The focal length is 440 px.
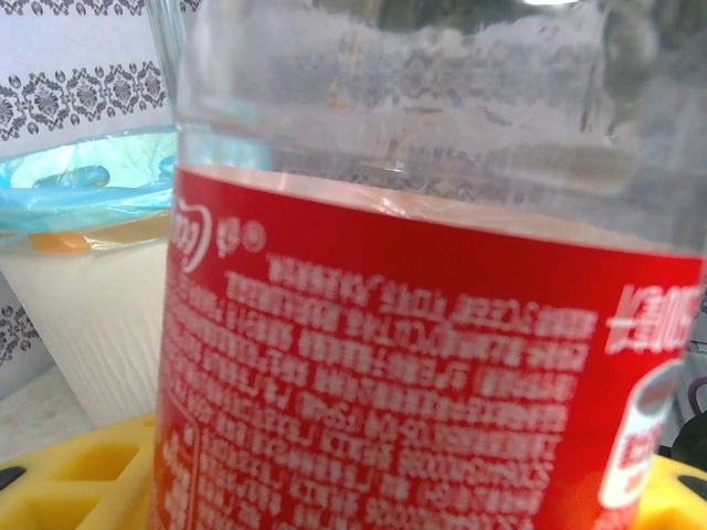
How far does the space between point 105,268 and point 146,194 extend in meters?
0.066

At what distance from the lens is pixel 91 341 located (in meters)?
0.371

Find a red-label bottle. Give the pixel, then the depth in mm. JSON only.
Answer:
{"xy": [420, 375], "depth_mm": 44}

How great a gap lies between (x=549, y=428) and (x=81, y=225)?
1.117ft

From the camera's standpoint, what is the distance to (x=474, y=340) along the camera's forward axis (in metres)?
0.043

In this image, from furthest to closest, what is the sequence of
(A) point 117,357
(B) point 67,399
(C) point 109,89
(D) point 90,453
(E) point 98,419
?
(C) point 109,89 > (B) point 67,399 > (E) point 98,419 > (A) point 117,357 > (D) point 90,453

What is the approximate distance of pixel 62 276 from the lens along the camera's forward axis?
330 millimetres

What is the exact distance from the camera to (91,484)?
58mm

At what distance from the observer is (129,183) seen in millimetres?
540

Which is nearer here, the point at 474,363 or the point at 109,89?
the point at 474,363

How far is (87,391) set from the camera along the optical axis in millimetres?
416

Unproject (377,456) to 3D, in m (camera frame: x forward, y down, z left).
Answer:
(0.044, 0.019, -0.003)

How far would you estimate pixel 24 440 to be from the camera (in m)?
0.500

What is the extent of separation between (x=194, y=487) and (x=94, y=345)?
0.381 meters

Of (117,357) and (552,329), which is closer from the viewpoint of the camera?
(552,329)

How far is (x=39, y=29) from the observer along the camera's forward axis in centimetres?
54.8

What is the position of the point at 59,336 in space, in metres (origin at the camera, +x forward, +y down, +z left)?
(0.377, 0.059, 0.252)

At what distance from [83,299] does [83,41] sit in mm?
453
